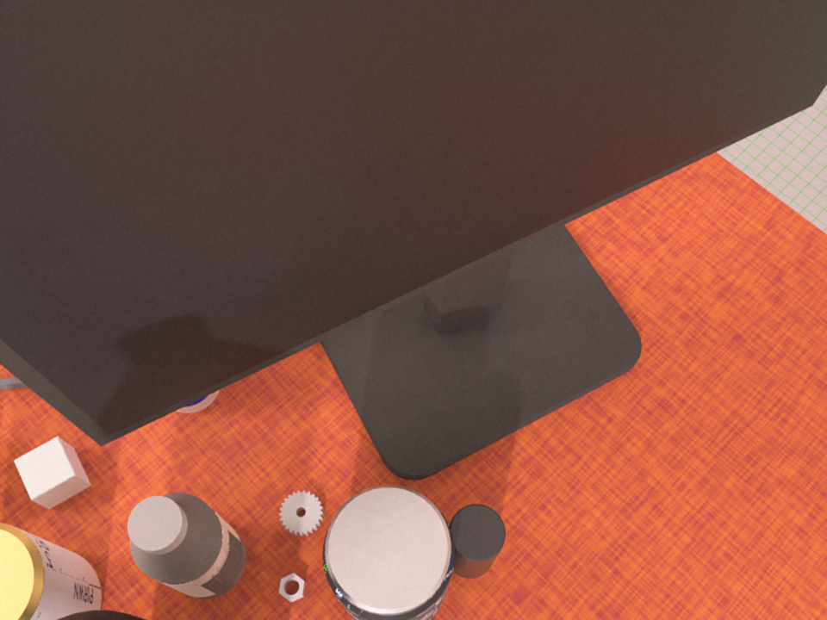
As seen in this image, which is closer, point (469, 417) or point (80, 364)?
point (80, 364)

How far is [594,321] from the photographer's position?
2.187 ft

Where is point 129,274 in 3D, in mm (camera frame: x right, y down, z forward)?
(-122, -15, 371)

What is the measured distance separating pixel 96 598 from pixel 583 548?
0.334 metres

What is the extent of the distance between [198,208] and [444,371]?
0.326m

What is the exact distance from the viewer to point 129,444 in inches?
25.03

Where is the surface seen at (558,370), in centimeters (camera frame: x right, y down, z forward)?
(10.9, 4.6, 65.0)

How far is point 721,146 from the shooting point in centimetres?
58.9

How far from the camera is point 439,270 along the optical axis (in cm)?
53.1

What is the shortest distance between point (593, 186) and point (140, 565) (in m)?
0.355

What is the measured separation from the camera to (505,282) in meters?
0.633

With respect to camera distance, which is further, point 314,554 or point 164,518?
point 314,554

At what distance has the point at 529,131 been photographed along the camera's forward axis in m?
0.438

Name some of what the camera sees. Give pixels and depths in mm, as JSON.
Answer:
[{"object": "nut", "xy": [286, 581], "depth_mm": 589}, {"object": "monitor", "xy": [354, 194], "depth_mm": 406}]

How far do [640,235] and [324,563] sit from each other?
38.3 centimetres

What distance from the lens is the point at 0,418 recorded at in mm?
644

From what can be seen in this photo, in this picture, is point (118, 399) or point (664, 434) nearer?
point (118, 399)

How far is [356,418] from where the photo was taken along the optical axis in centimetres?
64.5
